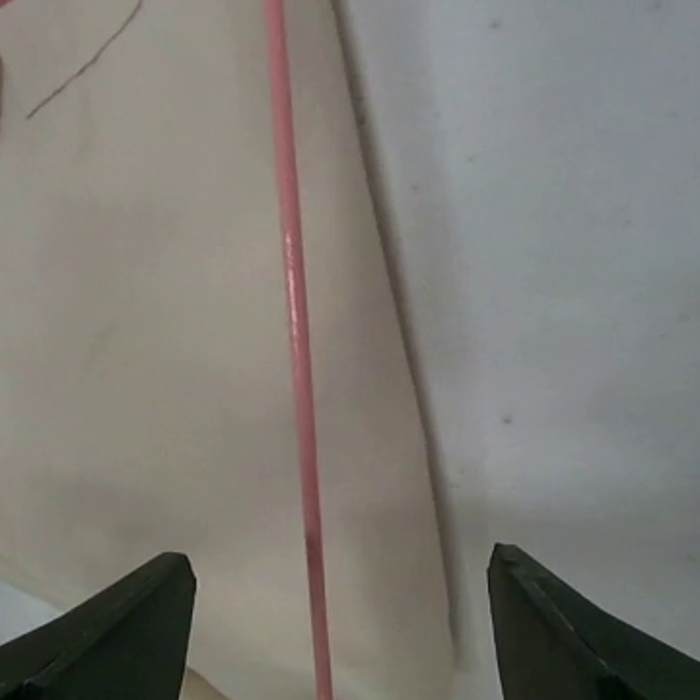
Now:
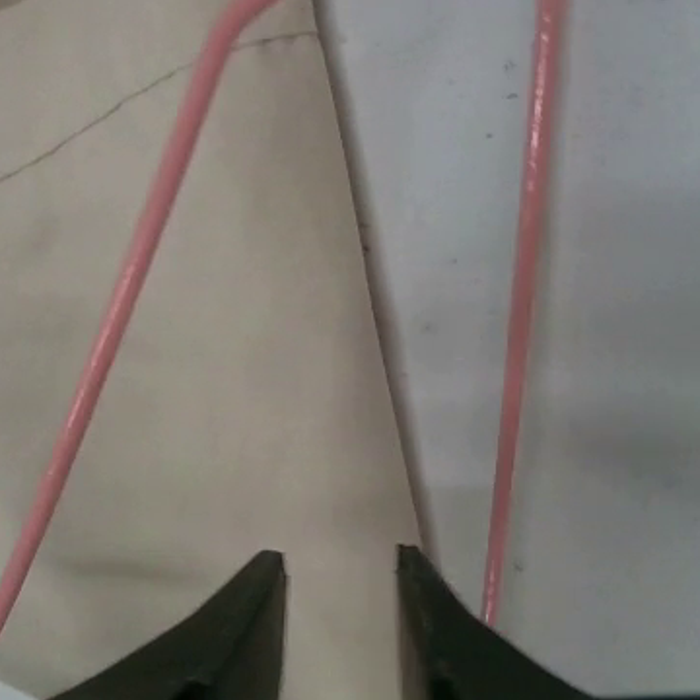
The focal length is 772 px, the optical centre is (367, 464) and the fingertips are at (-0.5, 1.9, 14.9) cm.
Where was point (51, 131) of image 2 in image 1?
[91, 38]
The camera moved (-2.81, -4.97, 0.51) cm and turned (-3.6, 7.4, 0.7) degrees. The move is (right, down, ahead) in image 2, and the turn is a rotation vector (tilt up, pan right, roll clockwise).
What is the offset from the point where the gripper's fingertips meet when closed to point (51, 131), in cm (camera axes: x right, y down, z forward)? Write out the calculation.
Same point in image 1: (91, 38)
Lens distortion: small
With the camera's turn undone = (91, 38) rotated by (3.6, -7.4, -0.7) degrees = (-48, -51)
Shift in y = -51 - 131 = -182 px
Pixels from centre = -51 - 464 = -515 px
Depth = (focal length * move down - pixels from centre * move ahead) / shift = (772 * (-4.97) - (-515) * 0.51) / (-182) = (-3836.84 - (-262.65)) / (-182) = -3574.19 / (-182) = 19.6 cm
Right of the camera: about -8.2 cm
Down from the camera: about -8.6 cm
Offset = (right, down, depth) - fingertips = (-8.2, -8.6, 19.6) - (-0.5, 1.9, 14.9) = (-7.7, -10.5, 4.7) cm
Between the fingers? no
